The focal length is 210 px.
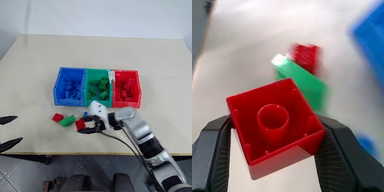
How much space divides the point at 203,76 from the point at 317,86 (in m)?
0.142

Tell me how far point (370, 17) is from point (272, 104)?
0.179 m

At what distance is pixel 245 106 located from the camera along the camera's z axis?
0.308ft

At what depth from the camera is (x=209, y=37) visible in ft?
0.995

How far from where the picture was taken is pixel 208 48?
11.16 inches

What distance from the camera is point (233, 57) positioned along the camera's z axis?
0.885 feet

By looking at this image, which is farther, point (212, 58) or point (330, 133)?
point (212, 58)

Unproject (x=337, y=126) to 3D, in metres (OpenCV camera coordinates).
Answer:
(0.018, 0.012, 0.080)

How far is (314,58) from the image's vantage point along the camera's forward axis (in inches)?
8.87

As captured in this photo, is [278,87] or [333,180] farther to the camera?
[278,87]

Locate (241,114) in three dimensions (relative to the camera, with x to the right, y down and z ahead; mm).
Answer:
(-21, 8, 93)

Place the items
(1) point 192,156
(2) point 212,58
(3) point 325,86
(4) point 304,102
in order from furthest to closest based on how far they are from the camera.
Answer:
(2) point 212,58 → (3) point 325,86 → (4) point 304,102 → (1) point 192,156

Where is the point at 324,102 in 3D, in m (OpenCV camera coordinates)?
(0.035, 0.006, 0.208)

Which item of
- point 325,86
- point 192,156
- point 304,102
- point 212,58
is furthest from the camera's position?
point 212,58

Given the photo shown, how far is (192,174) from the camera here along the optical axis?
2.22 inches

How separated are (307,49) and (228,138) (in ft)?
0.558

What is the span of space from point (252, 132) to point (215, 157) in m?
0.031

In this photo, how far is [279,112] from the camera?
0.090 meters

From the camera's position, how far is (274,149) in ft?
0.301

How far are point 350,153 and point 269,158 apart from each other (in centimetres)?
2.8

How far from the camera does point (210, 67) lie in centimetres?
25.6

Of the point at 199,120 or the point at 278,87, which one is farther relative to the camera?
the point at 199,120

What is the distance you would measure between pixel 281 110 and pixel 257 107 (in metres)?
0.014
